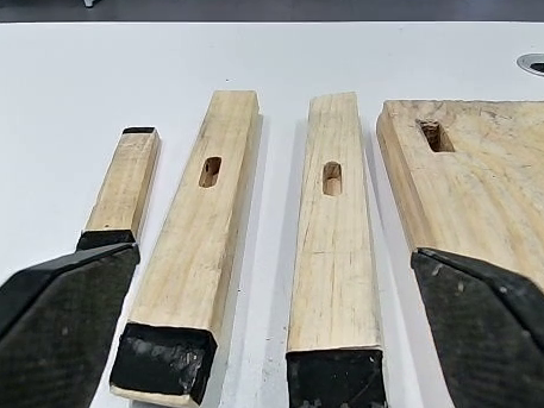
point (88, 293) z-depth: 75 mm
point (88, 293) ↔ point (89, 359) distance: 14 mm
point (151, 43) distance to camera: 448 mm
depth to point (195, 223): 184 mm
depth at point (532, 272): 147 mm
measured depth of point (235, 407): 138 mm
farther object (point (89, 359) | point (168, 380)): point (168, 380)
